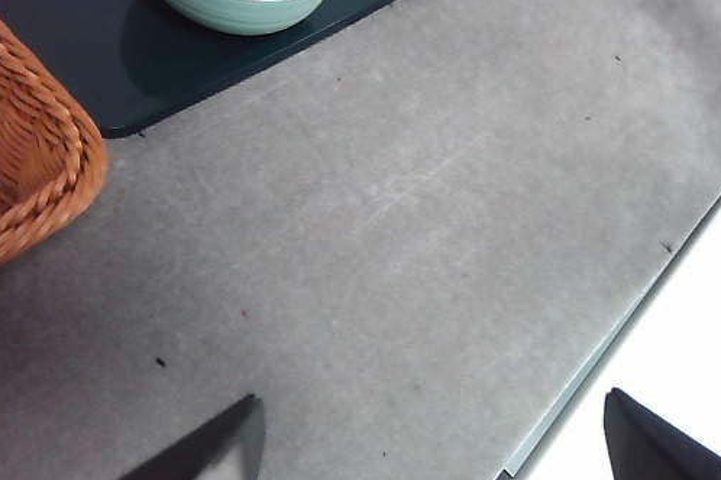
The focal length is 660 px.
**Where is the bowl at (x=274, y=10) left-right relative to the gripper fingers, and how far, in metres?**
From here, 0.086 m left.

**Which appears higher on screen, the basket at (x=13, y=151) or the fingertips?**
The basket at (x=13, y=151) is higher in the image.

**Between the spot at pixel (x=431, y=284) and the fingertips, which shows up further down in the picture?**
The fingertips are further down in the picture.

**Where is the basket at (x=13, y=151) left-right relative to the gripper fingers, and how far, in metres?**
From here, 0.184 m left.

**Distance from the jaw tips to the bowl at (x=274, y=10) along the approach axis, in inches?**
Around 10.4 in forward.

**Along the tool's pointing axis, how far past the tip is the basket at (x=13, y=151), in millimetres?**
Close to 179 mm.

